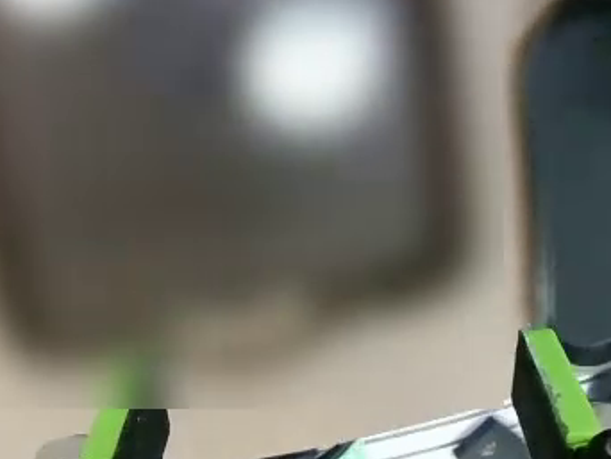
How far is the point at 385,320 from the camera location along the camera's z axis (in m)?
0.412

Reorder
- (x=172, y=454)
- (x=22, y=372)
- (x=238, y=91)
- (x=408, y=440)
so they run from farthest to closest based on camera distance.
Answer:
(x=408, y=440) > (x=172, y=454) > (x=22, y=372) > (x=238, y=91)

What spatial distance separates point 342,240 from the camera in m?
0.387

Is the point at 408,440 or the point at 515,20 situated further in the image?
the point at 408,440

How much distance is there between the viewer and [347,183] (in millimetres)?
376

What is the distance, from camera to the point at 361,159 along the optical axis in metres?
0.373

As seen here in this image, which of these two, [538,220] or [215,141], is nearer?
[215,141]

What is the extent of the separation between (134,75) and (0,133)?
8.5 cm

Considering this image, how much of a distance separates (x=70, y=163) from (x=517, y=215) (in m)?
0.275

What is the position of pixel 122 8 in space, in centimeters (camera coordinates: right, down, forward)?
(-10.0, -11.8, 32.7)

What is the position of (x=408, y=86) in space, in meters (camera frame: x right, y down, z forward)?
(0.059, -0.082, 0.364)

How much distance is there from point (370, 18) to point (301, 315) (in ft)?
0.594

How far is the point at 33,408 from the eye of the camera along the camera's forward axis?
0.400 metres

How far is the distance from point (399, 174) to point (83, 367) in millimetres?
233

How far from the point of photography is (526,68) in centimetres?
37.1

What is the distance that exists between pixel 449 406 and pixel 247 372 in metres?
0.146

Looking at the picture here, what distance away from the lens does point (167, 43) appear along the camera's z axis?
1.104ft

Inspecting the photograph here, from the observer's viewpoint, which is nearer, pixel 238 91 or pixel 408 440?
pixel 238 91

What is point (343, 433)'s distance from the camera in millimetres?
436

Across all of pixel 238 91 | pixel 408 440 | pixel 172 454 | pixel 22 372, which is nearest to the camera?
pixel 238 91

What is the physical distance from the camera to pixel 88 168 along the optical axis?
35.2 centimetres

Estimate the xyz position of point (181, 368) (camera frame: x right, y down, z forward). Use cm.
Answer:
(-7.8, 8.9, 40.1)

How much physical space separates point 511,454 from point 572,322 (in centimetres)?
27.6
